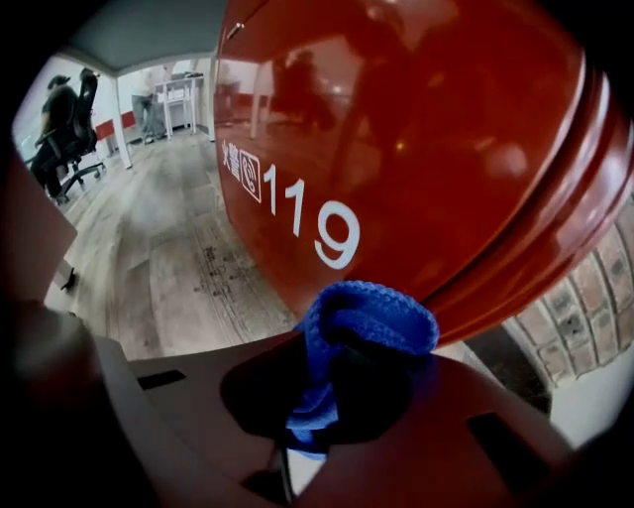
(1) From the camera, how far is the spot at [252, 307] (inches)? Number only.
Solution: 7.8
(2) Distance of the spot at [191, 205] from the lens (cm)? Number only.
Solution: 32.9
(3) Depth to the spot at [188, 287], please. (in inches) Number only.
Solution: 7.6
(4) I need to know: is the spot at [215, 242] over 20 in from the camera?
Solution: no
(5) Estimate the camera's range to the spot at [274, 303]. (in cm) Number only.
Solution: 20.8
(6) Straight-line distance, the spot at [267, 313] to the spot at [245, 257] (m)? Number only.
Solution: 0.112
